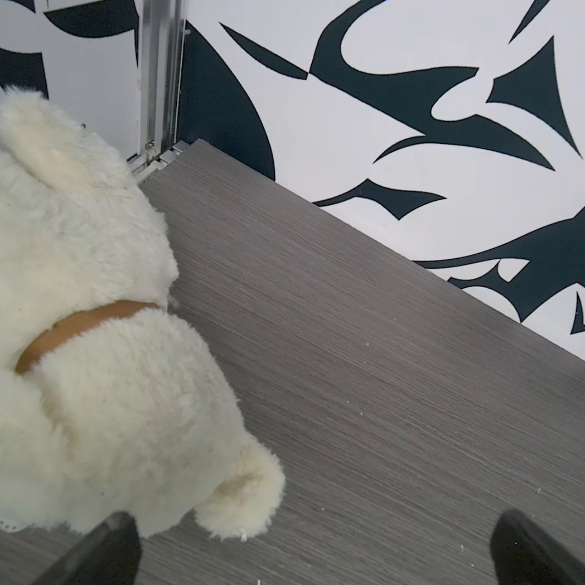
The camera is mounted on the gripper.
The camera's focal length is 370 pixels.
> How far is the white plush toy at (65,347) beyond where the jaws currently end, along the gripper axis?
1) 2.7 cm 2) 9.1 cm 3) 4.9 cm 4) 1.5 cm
2
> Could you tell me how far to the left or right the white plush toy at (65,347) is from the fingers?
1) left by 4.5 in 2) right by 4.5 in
1
